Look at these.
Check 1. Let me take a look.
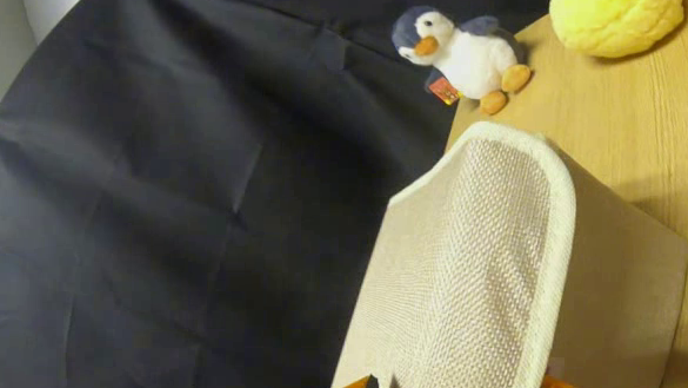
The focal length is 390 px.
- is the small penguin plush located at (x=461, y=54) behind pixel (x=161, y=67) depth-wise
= No.
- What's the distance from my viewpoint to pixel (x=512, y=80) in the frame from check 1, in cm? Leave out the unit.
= 52.7
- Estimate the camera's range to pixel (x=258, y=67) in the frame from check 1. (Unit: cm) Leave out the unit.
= 100.5
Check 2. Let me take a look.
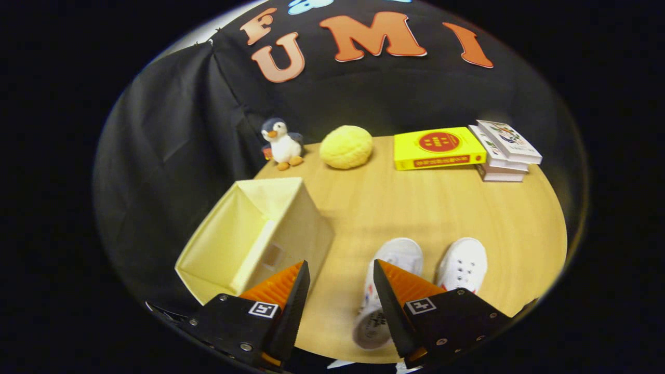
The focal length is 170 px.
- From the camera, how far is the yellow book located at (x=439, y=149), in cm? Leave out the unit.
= 40.6
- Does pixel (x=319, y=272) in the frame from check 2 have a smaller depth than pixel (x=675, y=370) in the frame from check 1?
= No.
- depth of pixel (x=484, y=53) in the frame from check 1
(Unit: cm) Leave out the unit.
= 52.3
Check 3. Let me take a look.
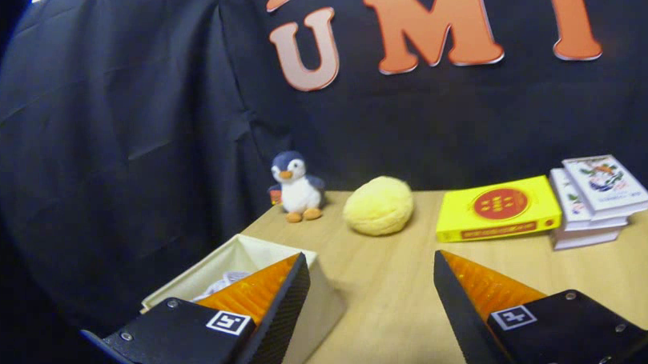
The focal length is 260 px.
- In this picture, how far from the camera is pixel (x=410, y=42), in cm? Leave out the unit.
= 62.2
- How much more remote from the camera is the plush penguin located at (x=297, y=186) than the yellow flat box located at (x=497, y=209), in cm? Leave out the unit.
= 27.7
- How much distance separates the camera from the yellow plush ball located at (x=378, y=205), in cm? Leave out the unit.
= 58.4
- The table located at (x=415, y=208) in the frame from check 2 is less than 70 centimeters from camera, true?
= Yes.
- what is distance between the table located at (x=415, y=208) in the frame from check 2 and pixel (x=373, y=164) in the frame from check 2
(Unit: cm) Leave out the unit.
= 22.9
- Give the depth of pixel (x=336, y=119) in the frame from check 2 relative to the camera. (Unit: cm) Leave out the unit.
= 75.2
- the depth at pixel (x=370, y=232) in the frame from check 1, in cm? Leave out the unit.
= 102.2
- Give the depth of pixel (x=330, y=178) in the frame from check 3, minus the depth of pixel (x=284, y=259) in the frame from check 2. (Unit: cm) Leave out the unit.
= 90.1
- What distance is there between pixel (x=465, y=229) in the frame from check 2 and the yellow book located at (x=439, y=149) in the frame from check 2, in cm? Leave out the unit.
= 26.5
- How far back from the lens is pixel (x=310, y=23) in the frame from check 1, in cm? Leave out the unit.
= 97.8
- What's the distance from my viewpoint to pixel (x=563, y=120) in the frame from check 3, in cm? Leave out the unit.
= 48.5
